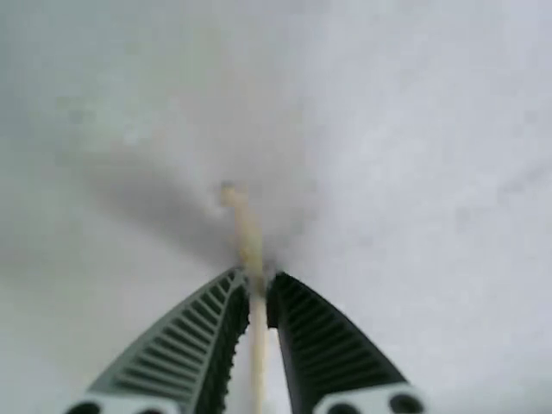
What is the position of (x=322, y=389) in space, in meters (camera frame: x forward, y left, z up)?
(0.085, -0.012, -0.040)

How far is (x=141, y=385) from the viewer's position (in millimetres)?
83

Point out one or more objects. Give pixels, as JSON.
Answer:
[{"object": "thin round pale wooden chopstick", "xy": [246, 228]}]

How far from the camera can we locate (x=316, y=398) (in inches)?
3.24

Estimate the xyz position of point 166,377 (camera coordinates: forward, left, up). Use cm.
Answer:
(8.6, 2.2, -3.8)

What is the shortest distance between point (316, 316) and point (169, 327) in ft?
0.126

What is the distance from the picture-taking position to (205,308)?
0.106 meters

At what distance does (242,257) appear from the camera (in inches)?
5.42

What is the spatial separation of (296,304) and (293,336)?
0.044ft

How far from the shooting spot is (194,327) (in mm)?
100

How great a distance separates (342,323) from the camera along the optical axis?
103mm

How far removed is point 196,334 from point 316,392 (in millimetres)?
32

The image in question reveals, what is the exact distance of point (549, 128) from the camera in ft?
0.330

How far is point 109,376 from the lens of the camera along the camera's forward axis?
85 millimetres
